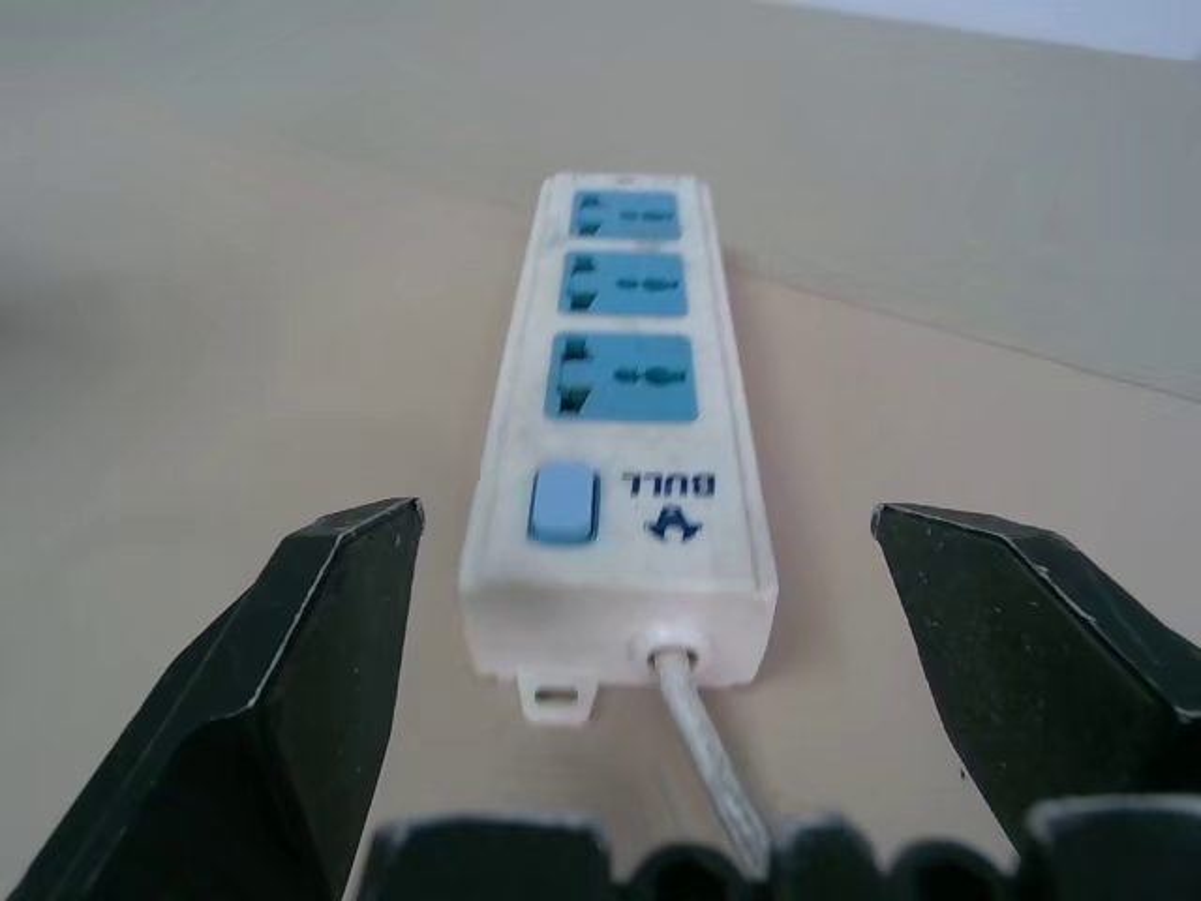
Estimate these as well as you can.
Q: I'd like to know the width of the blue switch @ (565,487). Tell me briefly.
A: The width of the blue switch @ (565,487) is 1.3 centimetres.
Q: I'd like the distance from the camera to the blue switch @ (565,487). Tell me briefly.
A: The blue switch @ (565,487) sits 15.0 centimetres from the camera.
